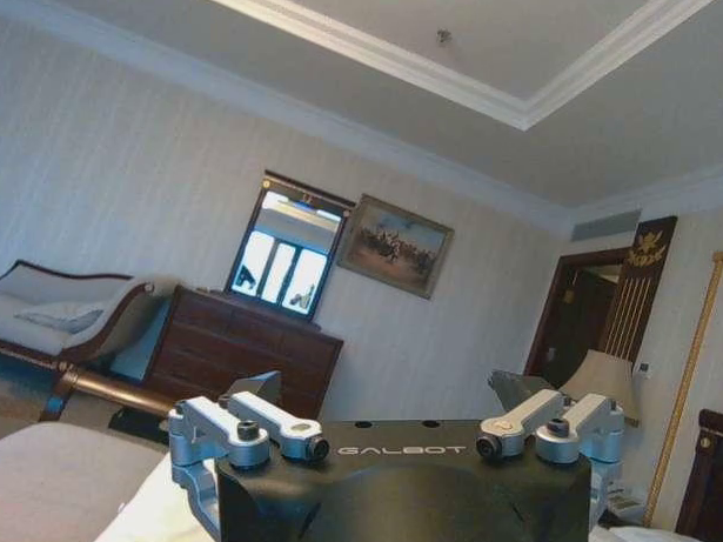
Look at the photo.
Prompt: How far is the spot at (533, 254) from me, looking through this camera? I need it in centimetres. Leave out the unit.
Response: 387.3

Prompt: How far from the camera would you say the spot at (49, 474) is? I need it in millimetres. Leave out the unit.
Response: 1150

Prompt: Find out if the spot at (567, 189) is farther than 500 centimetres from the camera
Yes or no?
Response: No

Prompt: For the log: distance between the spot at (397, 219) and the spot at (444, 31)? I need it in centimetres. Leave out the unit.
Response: 154.8

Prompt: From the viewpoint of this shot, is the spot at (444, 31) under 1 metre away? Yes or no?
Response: No

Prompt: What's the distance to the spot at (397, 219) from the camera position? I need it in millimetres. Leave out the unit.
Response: 3703

